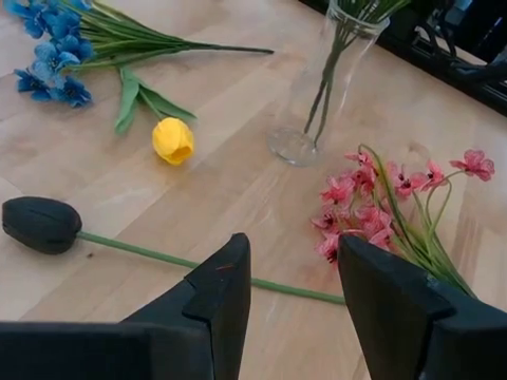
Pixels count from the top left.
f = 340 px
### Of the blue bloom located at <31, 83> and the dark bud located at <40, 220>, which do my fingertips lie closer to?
the dark bud

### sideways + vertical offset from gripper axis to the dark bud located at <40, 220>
14.4 centimeters left / 3.0 centimeters down

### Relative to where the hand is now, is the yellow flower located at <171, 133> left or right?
left

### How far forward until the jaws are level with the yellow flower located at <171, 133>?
approximately 17.7 centimeters

